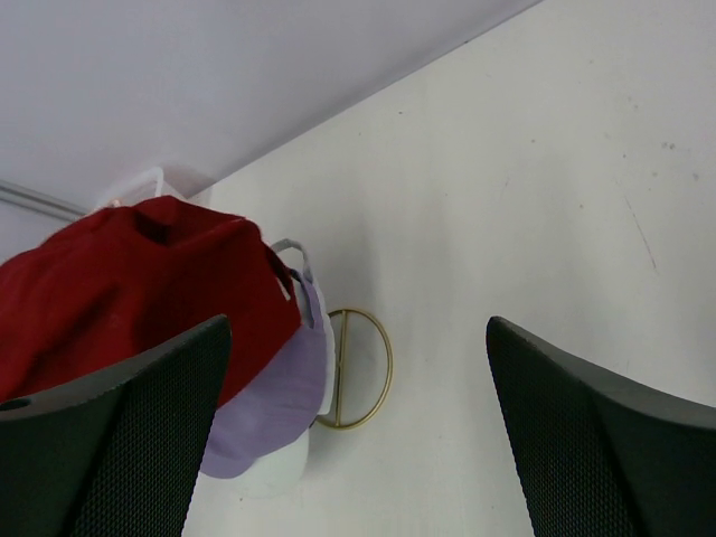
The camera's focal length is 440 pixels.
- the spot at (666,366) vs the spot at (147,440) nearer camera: the spot at (147,440)
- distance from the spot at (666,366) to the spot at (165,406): 37.4 centimeters
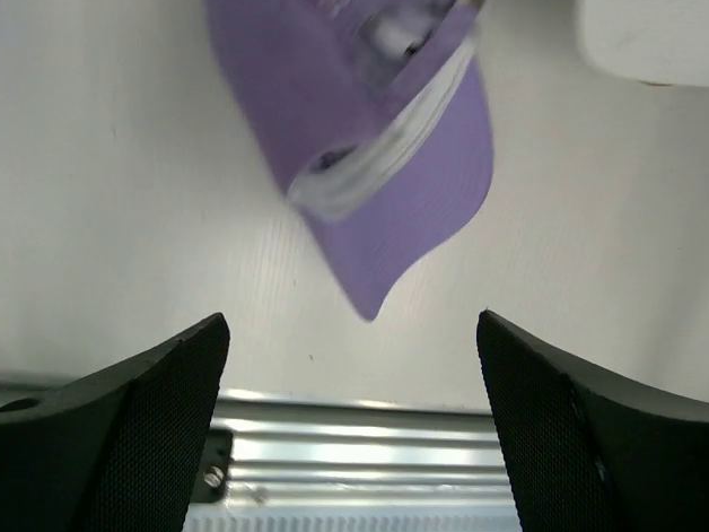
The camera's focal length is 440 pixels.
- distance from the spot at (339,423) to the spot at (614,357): 27.8 centimeters
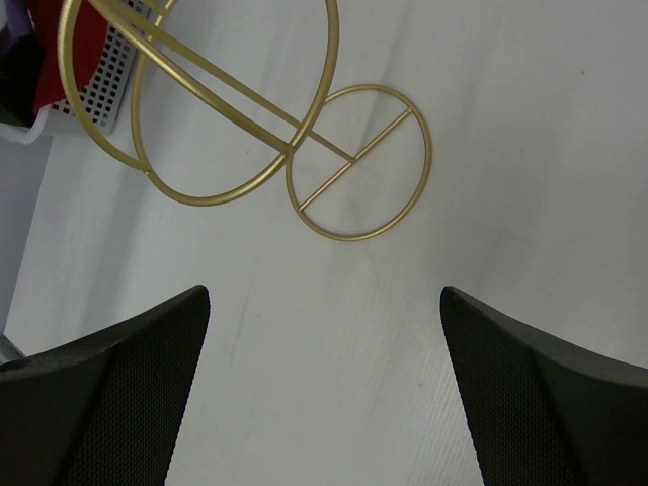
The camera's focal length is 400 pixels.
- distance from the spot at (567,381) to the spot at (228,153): 42.4 centimeters
